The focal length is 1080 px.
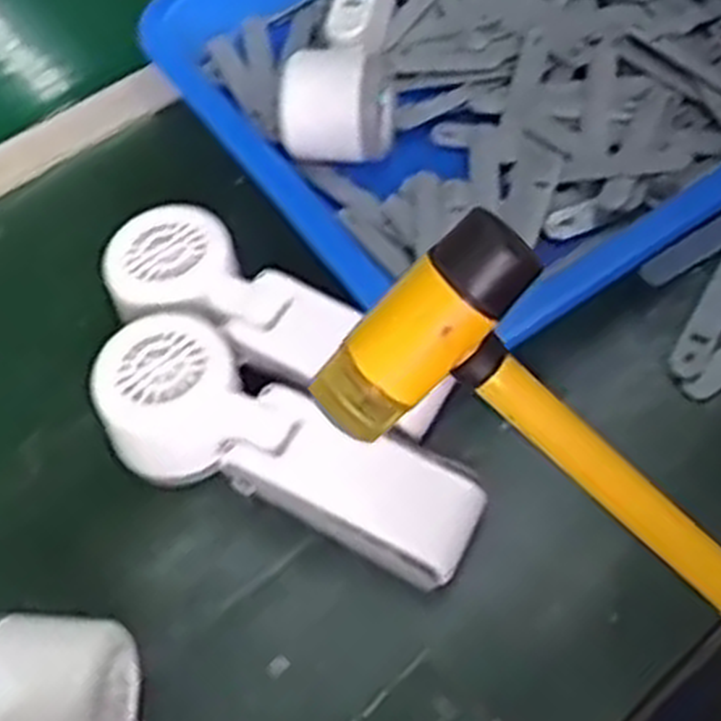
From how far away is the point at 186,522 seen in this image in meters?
0.473

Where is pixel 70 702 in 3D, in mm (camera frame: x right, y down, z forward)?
(-99, 115, 394)

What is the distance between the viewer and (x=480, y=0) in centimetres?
62.9

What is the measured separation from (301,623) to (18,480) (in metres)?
0.145

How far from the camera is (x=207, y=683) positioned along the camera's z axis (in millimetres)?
441

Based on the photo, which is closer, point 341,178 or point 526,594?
point 526,594

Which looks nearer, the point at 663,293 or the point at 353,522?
the point at 353,522

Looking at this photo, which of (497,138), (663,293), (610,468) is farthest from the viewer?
(497,138)

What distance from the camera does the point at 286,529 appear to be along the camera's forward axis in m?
0.464

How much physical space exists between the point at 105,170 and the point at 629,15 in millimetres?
316

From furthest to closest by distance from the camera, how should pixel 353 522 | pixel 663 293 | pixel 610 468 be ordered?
pixel 663 293
pixel 353 522
pixel 610 468

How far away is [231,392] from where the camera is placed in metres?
0.461

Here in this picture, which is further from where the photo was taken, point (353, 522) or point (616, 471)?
point (353, 522)

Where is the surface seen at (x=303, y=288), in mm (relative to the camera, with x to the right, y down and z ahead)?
(-26, -33, 496)

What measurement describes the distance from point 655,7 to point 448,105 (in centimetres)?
15.1

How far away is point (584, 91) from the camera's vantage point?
0.581 metres

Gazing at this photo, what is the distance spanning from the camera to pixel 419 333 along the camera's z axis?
0.262 meters

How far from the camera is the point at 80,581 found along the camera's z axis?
0.466 meters

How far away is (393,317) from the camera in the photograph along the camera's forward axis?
0.868ft

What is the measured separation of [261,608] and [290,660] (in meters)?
0.024

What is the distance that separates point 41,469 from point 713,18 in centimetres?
44.7

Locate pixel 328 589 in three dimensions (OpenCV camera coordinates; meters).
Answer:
(-0.012, 0.090, 0.453)

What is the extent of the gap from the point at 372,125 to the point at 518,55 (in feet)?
0.364
